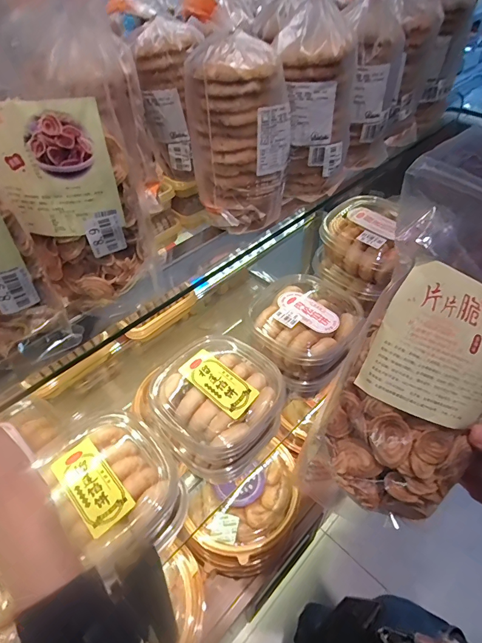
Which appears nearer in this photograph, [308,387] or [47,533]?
[47,533]

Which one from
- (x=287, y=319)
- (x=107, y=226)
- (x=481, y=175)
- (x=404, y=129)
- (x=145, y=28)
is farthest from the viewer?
(x=404, y=129)

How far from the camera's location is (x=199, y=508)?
697 millimetres

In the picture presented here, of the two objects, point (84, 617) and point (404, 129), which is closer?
point (84, 617)

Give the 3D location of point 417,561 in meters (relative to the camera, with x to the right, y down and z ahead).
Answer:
(0.532, 0.720, 1.139)

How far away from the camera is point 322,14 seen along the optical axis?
426 millimetres

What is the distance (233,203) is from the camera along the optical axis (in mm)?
452

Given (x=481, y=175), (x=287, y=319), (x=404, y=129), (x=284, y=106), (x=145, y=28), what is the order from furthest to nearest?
(x=404, y=129) > (x=287, y=319) > (x=145, y=28) > (x=284, y=106) > (x=481, y=175)

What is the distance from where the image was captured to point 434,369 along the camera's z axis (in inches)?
9.99

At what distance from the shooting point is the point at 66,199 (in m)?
0.300

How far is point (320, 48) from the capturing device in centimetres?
42.2

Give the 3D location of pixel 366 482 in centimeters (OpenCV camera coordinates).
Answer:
(9.4, 12.1, 28.4)

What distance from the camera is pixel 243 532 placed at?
67.1cm

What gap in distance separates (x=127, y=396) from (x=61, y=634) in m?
0.838

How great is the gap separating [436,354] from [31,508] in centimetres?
29.9

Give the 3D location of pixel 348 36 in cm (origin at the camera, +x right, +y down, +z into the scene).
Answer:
(12.4, -32.8, 43.7)

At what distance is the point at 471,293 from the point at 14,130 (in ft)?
1.089

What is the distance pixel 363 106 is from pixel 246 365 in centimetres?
39.7

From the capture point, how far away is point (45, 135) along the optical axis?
0.269 metres

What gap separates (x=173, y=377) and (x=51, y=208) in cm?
28.3

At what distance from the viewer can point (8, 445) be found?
0.901ft

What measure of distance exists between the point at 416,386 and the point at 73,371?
628 millimetres

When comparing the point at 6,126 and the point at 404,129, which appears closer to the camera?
the point at 6,126
